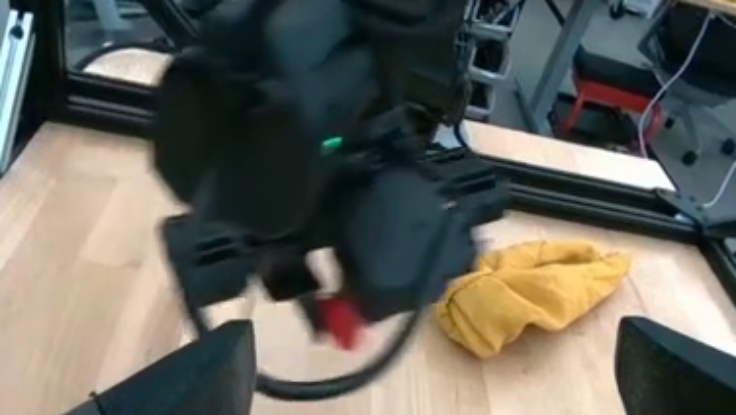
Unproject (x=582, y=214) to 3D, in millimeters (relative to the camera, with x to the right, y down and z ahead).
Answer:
(238, 8, 702)

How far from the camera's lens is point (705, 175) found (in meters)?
2.85

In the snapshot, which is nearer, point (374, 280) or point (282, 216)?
point (282, 216)

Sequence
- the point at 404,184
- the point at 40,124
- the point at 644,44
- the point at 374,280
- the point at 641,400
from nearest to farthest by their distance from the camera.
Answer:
the point at 641,400
the point at 374,280
the point at 404,184
the point at 40,124
the point at 644,44

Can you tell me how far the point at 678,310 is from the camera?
626mm

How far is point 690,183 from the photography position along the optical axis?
2.75 metres

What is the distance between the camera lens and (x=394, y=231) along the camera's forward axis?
26.5cm

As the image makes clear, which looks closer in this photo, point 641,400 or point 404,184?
point 641,400

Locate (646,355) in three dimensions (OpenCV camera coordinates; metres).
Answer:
(0.042, 0.022, 0.093)

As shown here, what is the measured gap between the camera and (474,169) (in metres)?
0.35

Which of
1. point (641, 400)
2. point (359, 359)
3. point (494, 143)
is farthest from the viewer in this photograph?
point (494, 143)

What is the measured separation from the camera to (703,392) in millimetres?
80

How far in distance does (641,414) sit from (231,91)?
0.14 metres

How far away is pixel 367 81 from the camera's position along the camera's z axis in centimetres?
22.6

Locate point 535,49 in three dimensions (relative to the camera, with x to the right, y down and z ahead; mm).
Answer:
(878, -824, 3359)

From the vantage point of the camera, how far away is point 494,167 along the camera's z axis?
72.3 centimetres

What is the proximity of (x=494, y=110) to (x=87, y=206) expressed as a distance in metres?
2.40

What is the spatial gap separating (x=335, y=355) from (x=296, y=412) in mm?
60

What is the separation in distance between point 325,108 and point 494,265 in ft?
1.27

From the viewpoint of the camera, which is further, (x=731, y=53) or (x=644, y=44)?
(x=644, y=44)

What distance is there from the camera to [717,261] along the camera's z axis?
701 millimetres

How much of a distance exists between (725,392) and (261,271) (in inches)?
9.56

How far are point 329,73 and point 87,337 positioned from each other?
1.070 ft
